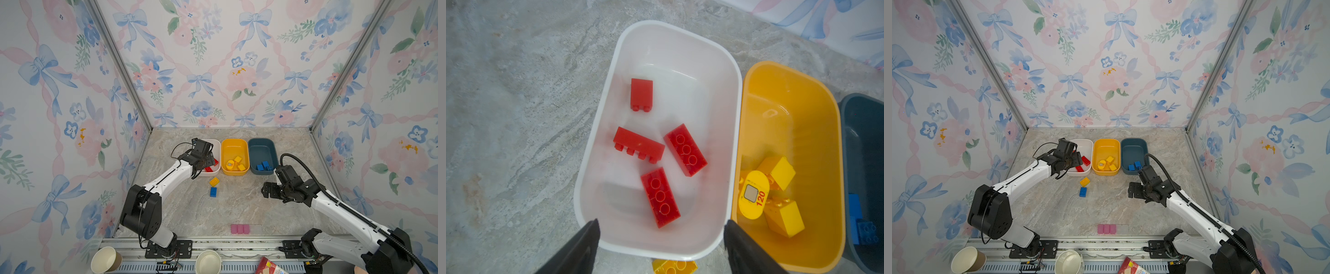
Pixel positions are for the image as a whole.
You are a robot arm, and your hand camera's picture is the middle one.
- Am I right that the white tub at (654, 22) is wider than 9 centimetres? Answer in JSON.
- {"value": true}
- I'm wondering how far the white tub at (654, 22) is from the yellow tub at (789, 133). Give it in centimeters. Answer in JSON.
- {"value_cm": 28.7}
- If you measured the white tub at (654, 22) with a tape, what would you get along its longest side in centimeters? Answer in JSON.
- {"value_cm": 24.6}
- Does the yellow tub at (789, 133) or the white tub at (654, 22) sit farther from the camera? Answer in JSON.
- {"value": "yellow tub"}
